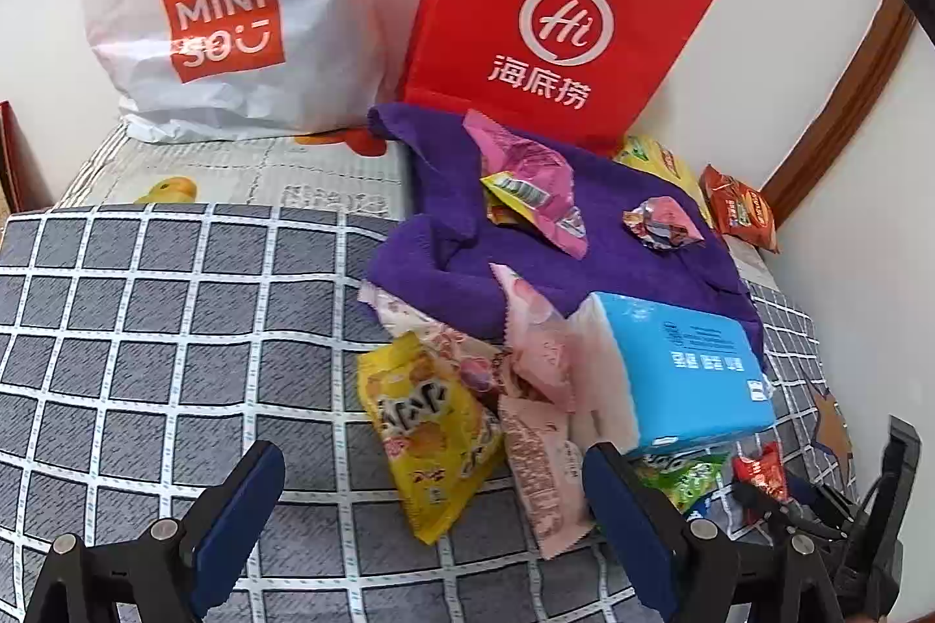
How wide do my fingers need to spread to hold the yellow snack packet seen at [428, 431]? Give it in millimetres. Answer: 46 mm
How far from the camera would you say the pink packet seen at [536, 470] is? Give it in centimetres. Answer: 16.8 cm
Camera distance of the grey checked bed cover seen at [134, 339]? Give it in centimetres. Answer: 16.7 cm
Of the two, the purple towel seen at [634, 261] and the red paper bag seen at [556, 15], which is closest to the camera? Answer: The red paper bag
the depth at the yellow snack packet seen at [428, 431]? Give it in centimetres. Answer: 15.2 cm
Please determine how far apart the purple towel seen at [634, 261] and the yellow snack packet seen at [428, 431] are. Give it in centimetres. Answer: 27.0 cm
